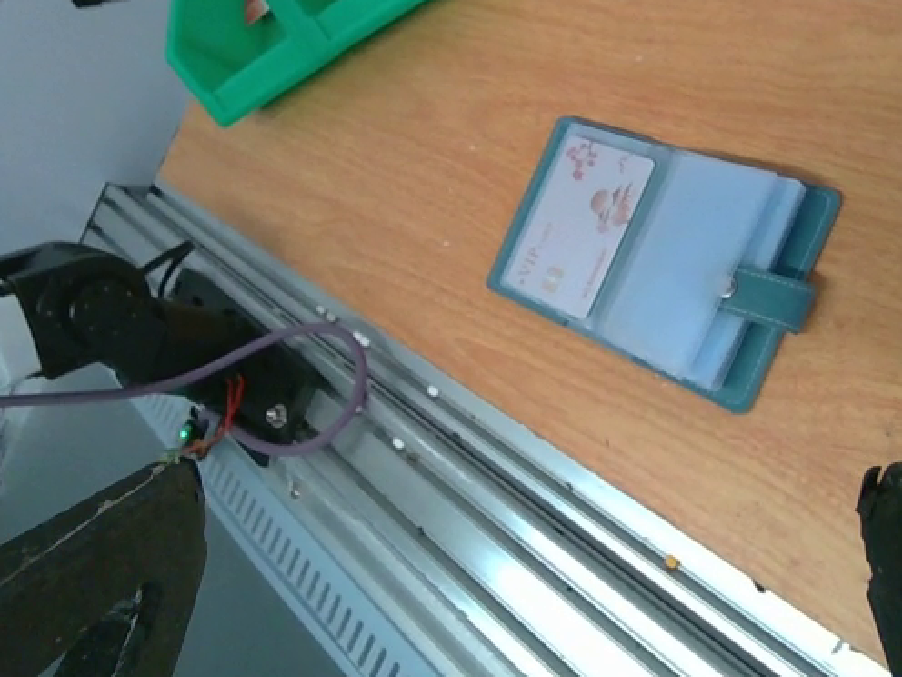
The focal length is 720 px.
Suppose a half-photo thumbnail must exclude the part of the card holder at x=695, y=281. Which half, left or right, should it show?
left
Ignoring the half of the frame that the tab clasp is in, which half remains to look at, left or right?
left
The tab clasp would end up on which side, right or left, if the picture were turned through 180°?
left
